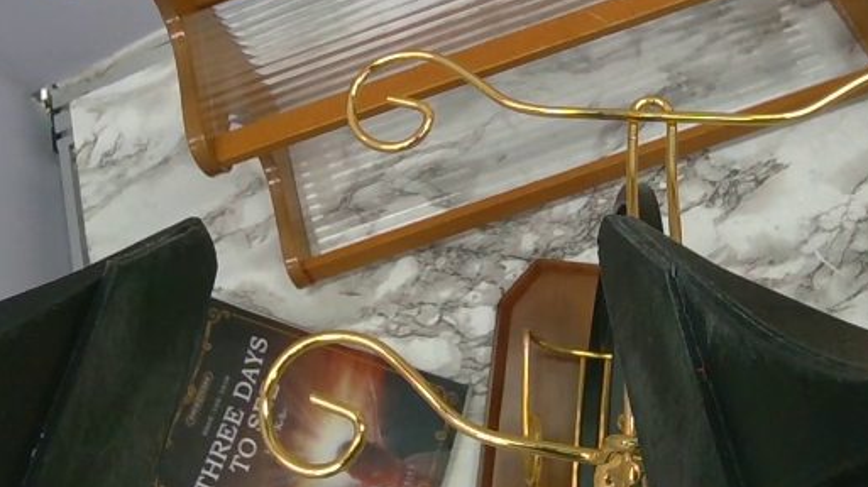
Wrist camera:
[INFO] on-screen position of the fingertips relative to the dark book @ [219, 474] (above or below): above
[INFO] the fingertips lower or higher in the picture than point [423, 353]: higher
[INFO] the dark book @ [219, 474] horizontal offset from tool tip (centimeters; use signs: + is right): -14.7
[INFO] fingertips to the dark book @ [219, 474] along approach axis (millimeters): 42
